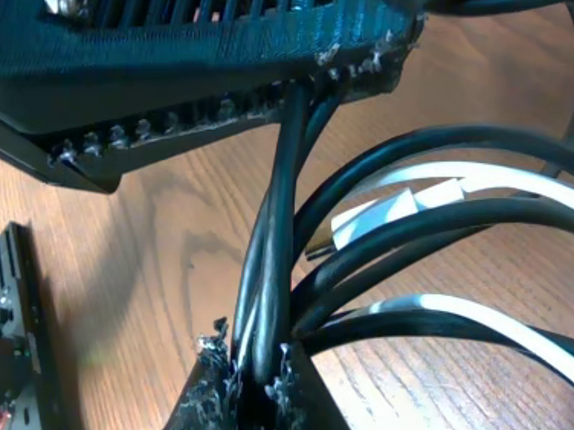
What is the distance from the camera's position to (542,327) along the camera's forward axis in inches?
8.84

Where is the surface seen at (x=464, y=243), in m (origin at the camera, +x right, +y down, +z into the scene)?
(0.088, 0.014, 0.257)

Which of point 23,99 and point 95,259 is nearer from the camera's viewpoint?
point 23,99

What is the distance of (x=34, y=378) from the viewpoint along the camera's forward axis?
38.7 cm

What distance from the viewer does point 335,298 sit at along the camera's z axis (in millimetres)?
98

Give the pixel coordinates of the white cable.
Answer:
(441, 307)

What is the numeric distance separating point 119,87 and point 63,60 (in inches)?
0.40

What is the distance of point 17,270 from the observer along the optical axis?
19.13 inches

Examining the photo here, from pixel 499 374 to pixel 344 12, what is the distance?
0.192m

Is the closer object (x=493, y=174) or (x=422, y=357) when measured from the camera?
(x=493, y=174)

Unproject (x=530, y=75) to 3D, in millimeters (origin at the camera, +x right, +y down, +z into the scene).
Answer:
(127, -74, 273)

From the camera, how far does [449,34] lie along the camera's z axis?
0.314 m

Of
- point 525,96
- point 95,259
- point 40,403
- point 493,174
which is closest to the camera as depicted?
point 493,174

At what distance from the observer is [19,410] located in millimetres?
373

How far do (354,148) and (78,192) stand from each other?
331 mm

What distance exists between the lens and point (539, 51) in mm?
276

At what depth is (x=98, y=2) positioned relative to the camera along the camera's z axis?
0.087m

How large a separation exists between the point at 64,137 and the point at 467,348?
0.668ft
